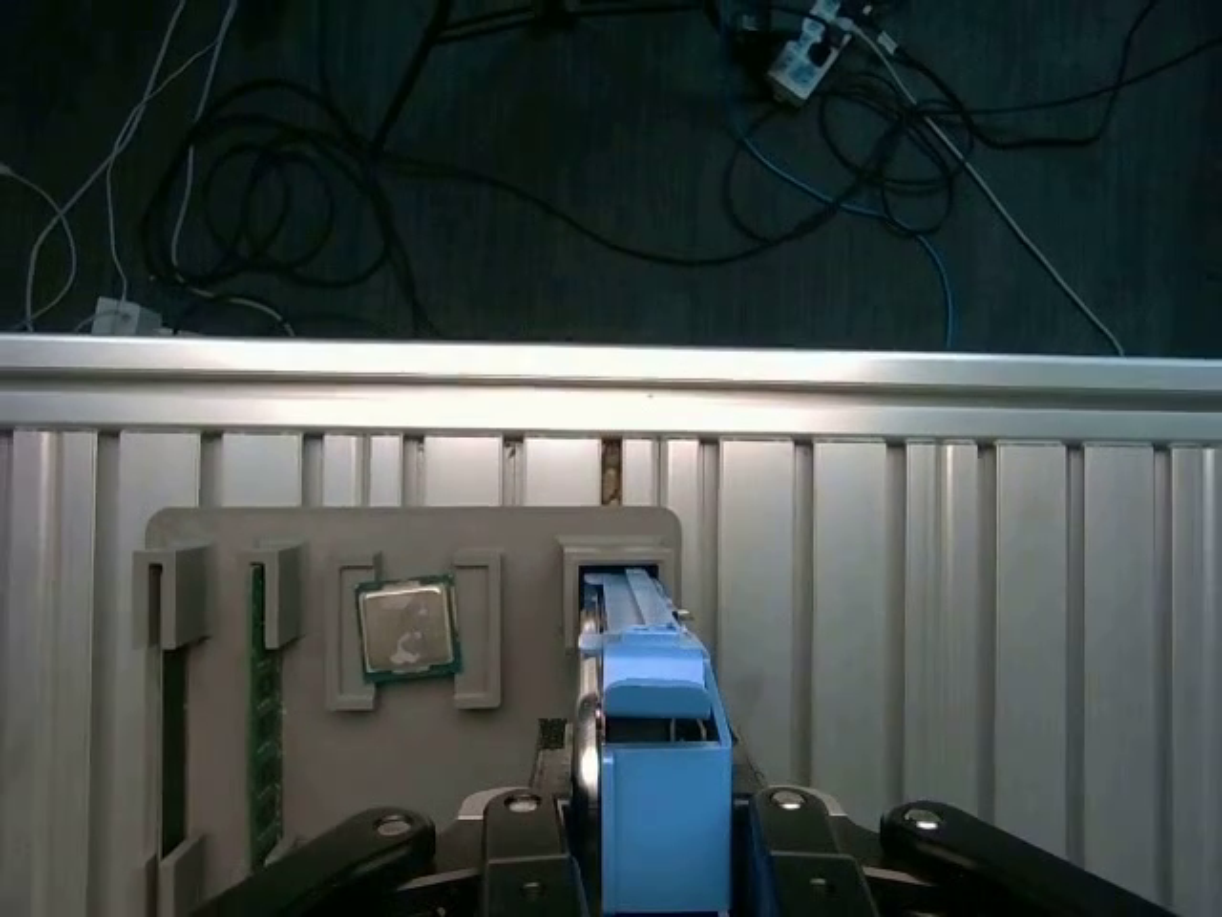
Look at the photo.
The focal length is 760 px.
To pick up the square chip near (x=405, y=616), how wide is it across?
A. 6.0 cm B. 3.4 cm C. 1.9 cm D. 10.9 cm
Answer: B. 3.4 cm
